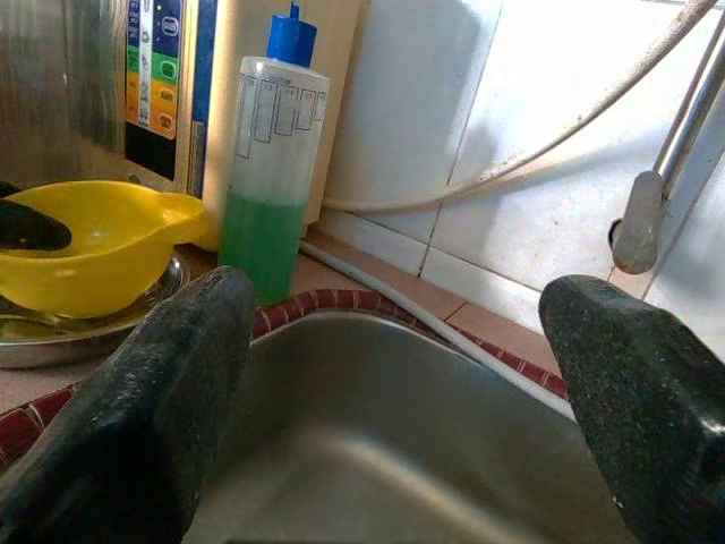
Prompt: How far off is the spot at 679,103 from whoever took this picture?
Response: around 33 cm

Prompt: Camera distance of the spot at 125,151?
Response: around 39 cm

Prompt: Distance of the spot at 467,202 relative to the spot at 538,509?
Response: around 27 cm

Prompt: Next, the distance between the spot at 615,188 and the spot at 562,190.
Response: around 4 cm

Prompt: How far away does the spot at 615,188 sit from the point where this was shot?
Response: around 37 cm

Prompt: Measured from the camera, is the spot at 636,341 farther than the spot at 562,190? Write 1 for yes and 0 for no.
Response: 0

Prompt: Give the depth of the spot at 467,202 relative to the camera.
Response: around 44 cm

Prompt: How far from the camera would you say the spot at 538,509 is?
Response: around 36 cm

